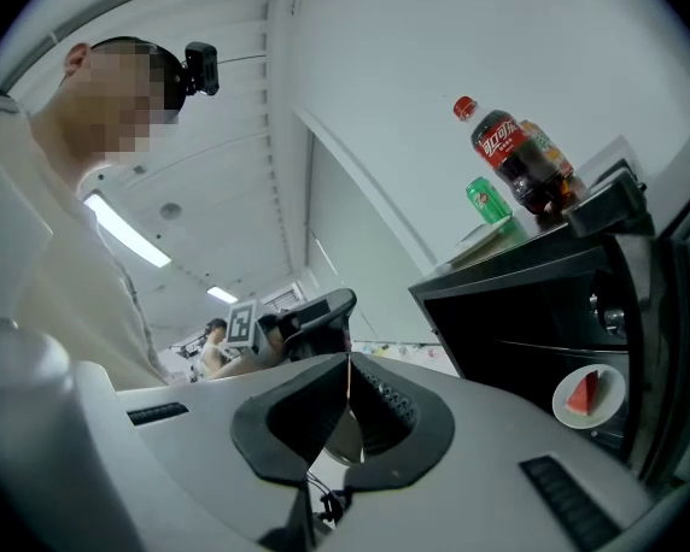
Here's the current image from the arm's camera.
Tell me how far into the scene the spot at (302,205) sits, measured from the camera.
92.2 in
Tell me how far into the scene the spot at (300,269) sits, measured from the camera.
175.5 in
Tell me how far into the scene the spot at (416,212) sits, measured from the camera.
27.3 in
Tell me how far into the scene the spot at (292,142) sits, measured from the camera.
55.8 in
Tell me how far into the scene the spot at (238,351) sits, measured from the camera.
9.5 in
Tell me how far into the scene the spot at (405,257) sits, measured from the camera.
45.0 in
